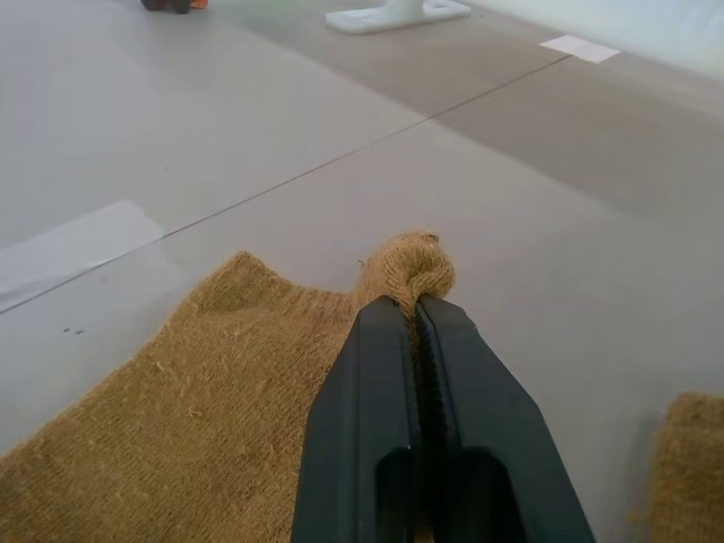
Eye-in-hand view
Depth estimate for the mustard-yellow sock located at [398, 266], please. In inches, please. Close to 3.7 in.
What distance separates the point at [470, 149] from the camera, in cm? Estimated at 25.6 cm.
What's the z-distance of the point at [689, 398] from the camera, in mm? 121 mm, roughly.
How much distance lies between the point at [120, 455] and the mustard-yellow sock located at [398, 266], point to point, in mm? It comes to 73 mm.
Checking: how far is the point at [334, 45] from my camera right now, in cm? 37.8 cm from the camera.
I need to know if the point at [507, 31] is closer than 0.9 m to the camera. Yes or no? yes
